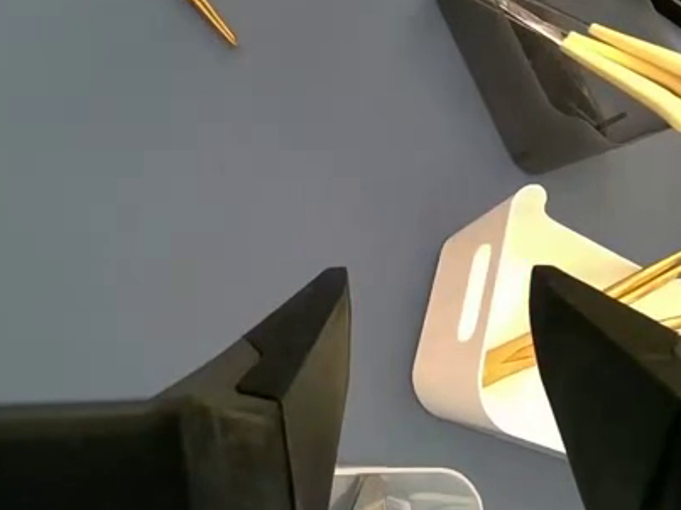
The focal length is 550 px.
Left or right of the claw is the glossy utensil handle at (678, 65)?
right

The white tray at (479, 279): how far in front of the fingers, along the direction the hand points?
roughly 180mm

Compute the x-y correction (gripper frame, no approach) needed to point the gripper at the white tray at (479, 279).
right 41mm, down 89mm

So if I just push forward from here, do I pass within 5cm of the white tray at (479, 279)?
nope

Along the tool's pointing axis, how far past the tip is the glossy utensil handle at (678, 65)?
roughly 319mm

